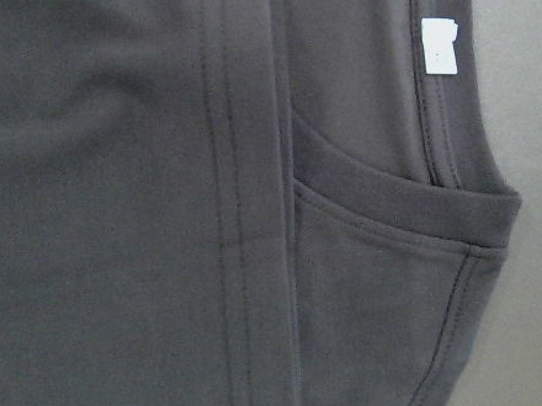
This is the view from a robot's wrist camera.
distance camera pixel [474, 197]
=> It's about 19.3 cm away.
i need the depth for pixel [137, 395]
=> Roughly 17.9 cm from the viewpoint.
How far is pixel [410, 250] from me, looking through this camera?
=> It's roughly 19.2 cm from the lens.
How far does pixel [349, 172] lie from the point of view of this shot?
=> I'd say 18.8 cm.
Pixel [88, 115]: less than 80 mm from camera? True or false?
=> false
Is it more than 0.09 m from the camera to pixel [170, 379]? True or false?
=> true
